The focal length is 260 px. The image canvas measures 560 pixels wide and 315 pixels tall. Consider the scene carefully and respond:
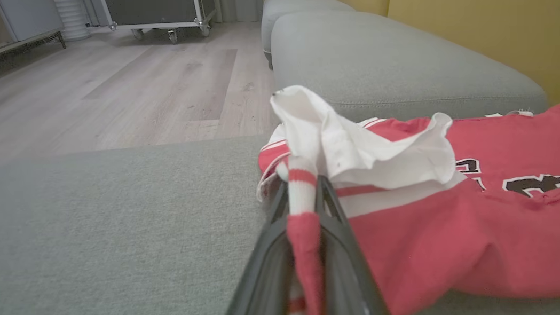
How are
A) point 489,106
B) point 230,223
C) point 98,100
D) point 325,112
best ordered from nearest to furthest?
point 325,112
point 230,223
point 489,106
point 98,100

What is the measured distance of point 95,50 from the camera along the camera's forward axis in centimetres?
215.3

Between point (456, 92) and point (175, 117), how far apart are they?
3.428 ft

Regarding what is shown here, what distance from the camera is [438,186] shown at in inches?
5.11

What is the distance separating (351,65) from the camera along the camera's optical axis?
549 mm

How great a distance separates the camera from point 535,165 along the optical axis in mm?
215

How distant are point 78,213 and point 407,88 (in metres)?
0.508

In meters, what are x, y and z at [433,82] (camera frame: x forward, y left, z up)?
(0.486, -0.301, 0.148)

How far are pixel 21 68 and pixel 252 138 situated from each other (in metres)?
2.393

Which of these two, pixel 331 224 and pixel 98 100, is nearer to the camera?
pixel 331 224

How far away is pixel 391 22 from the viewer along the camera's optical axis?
3.373 feet

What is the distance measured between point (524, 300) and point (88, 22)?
12.879 ft

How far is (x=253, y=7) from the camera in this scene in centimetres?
308.4

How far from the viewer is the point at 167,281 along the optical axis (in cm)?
15.5

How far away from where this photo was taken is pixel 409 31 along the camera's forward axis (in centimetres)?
83.3

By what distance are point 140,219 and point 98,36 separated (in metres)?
3.167

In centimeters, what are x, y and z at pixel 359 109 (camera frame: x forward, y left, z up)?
(46.2, -14.2, 8.7)

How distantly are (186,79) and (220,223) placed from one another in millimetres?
1530

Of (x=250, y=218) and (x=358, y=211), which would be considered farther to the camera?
(x=250, y=218)

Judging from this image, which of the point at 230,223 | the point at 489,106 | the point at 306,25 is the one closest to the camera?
the point at 230,223

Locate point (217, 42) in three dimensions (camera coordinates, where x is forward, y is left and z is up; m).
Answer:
(2.263, 0.523, 0.967)

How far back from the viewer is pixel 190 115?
3.850 feet

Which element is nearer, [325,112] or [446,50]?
[325,112]
